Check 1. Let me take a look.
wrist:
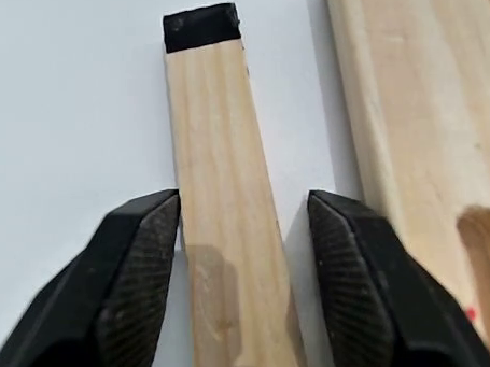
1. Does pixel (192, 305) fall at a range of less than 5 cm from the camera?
no
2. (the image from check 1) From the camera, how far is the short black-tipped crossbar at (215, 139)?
10.4 cm
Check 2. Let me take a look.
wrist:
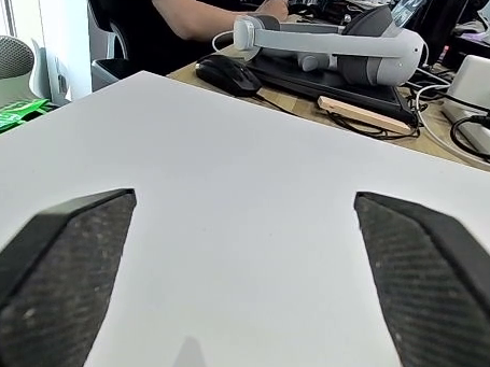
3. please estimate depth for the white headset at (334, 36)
48.4 cm
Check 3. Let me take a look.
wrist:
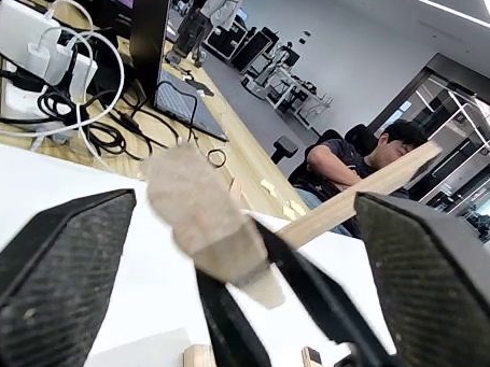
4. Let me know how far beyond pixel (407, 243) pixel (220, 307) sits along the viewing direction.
5.2 cm
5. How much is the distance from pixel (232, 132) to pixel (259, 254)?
94.3 cm
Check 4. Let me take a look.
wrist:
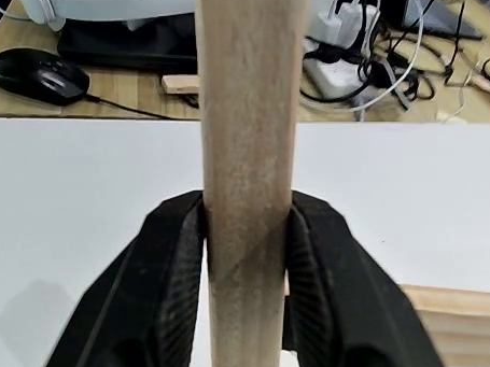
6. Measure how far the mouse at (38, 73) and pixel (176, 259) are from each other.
40.2 cm
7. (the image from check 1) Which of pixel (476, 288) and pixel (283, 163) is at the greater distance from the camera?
pixel (283, 163)
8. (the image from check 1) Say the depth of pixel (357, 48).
10.2 cm
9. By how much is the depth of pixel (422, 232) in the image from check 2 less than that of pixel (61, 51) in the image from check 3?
39.8 cm
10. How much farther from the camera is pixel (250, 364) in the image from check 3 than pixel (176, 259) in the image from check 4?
5.3 cm
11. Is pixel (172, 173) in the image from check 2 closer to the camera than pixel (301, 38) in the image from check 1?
no
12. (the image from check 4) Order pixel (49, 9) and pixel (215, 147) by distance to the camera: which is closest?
pixel (215, 147)
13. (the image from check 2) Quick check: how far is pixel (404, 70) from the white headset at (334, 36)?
11.4 cm
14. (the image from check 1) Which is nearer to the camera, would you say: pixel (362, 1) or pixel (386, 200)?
pixel (386, 200)
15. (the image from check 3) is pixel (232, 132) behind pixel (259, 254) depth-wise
yes
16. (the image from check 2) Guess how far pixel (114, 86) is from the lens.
39.8 cm
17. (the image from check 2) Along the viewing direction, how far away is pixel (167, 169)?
27.1 cm
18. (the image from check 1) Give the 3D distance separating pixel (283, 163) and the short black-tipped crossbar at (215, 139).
2.6 cm
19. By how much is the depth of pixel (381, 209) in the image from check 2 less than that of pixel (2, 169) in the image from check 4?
22.1 cm
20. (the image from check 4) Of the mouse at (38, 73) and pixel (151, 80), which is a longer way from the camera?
pixel (151, 80)
